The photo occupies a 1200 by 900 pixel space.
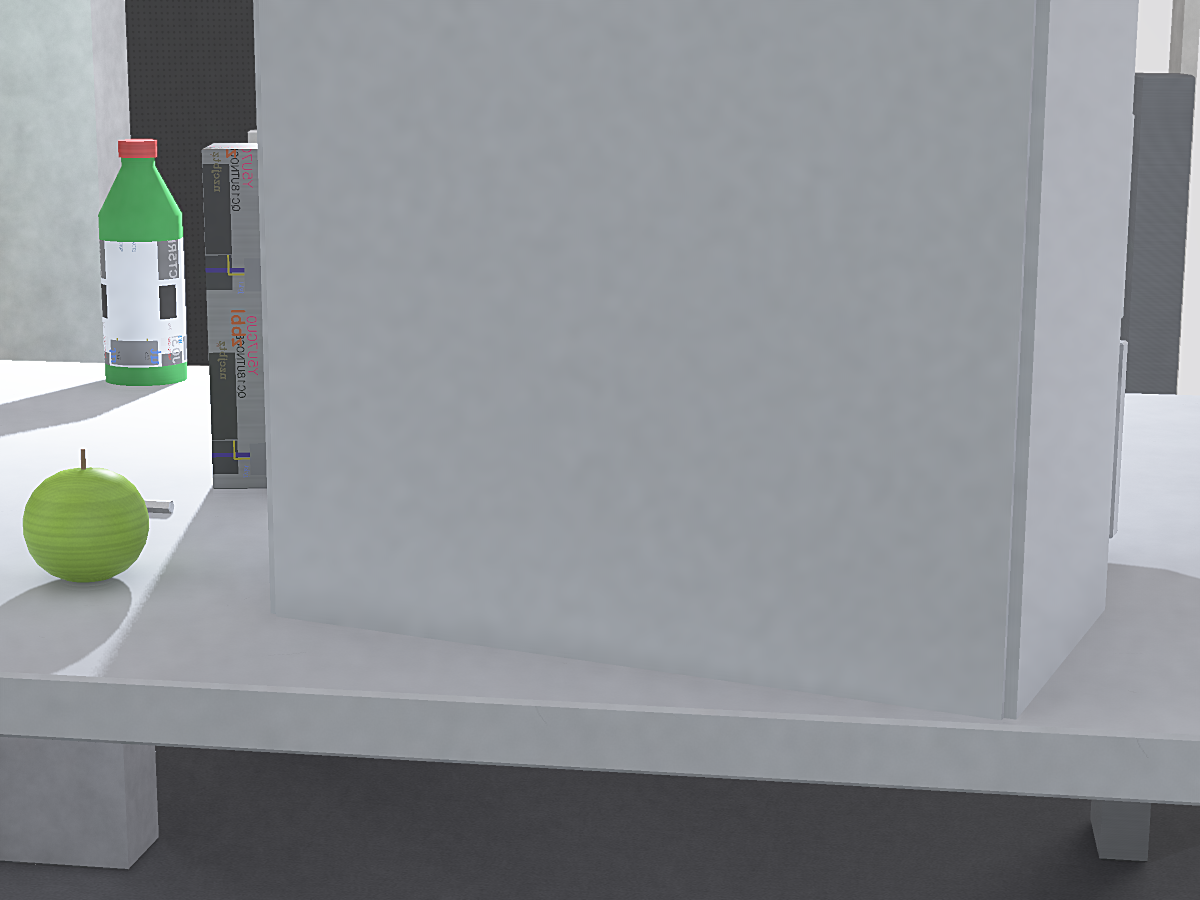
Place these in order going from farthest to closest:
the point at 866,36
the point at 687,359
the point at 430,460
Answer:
1. the point at 430,460
2. the point at 687,359
3. the point at 866,36

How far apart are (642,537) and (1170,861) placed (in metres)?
2.23

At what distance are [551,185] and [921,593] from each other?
0.768 ft

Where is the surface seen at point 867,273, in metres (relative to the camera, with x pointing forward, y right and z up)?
(0.827, 0.108, 0.071)

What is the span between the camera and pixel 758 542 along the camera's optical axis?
86.9 centimetres

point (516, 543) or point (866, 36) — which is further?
point (516, 543)

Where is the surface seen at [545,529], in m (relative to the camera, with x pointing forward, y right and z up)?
(0.911, -0.024, -0.035)

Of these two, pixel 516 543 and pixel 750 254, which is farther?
pixel 516 543

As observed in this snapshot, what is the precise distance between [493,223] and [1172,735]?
357 mm

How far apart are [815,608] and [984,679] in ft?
0.25

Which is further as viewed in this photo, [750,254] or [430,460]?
[430,460]

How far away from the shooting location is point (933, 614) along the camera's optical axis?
84.1 centimetres

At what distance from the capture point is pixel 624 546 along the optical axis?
896 mm

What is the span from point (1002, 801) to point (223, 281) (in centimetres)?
217.0

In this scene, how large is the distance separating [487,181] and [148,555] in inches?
12.99

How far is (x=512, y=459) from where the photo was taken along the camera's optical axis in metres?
0.91

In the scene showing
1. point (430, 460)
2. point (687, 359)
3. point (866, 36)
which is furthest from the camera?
point (430, 460)

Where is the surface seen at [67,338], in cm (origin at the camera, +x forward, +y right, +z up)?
(270.7, -70.5, 14.8)

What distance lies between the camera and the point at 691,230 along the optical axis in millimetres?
856

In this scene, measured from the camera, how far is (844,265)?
831 millimetres

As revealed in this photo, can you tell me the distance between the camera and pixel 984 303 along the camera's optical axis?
2.655 feet

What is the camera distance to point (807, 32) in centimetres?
82.0

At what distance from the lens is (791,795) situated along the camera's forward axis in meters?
3.15
